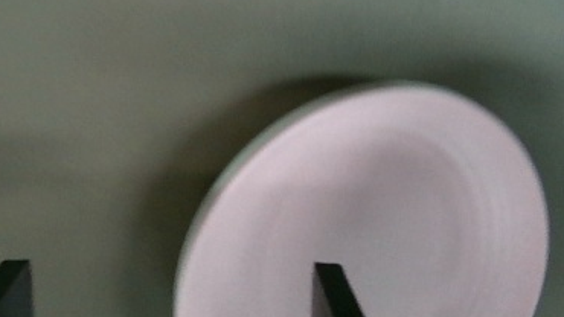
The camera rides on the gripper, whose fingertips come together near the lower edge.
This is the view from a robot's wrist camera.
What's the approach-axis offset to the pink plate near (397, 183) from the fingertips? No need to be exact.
11 centimetres

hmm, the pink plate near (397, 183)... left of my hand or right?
right

